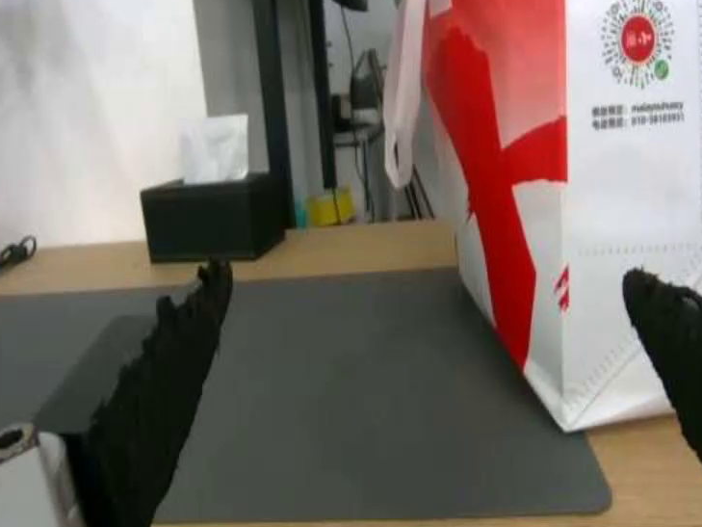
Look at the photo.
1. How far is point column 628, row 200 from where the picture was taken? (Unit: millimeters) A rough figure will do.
~290 millimetres.
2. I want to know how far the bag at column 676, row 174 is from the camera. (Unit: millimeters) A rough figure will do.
~285 millimetres.
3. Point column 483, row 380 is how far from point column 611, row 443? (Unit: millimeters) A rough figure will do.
~111 millimetres.
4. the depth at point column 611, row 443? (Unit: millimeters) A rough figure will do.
~312 millimetres.
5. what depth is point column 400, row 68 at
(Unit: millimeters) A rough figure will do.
~366 millimetres.
